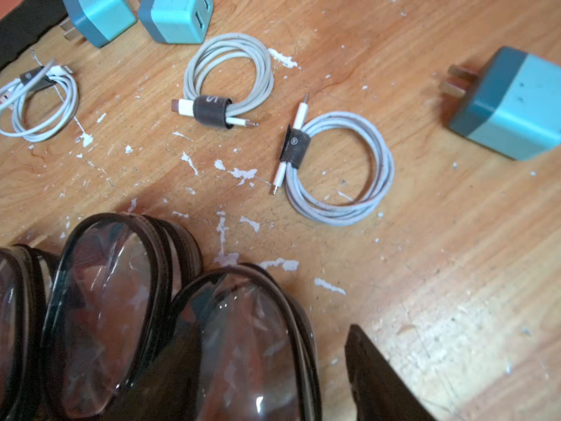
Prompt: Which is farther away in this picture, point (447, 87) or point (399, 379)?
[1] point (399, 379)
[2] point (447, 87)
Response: [2]

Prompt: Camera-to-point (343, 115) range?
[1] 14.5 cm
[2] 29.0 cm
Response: [1]

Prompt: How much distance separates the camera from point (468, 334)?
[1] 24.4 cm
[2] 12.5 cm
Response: [2]

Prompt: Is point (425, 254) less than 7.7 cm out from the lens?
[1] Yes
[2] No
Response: [2]

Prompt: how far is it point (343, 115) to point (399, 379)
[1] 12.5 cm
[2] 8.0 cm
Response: [1]

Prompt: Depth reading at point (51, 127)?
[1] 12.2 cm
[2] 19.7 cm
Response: [2]

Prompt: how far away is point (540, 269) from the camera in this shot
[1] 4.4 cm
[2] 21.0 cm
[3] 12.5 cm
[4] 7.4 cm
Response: [3]

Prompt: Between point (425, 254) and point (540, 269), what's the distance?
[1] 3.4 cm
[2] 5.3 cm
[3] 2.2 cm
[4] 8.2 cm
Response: [2]

